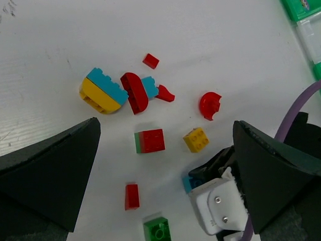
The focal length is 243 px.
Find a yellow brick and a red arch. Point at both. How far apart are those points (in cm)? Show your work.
Yellow brick: pixel (196, 140), depth: about 40.8 cm
Red arch: pixel (134, 92), depth: about 36.2 cm
Gap across the image: about 12.5 cm
Depth gap = 40.8 - 36.2 = 4.6 cm
Straight-line distance = sqrt(gap across the image^2 + depth gap^2) = sqrt(12.5^2 + 4.6^2) = 13.3 cm
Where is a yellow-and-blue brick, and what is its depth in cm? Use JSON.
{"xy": [101, 92], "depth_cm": 33.8}
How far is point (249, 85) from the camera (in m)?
0.524
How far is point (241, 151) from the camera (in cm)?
13.3
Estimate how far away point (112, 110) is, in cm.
34.1
